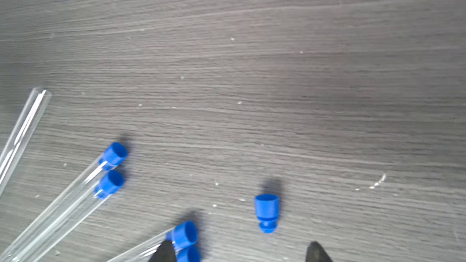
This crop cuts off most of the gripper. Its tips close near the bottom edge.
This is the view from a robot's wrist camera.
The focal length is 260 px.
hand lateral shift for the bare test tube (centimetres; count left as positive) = +26
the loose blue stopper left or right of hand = right
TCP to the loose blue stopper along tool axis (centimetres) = 6
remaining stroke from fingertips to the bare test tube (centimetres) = 16
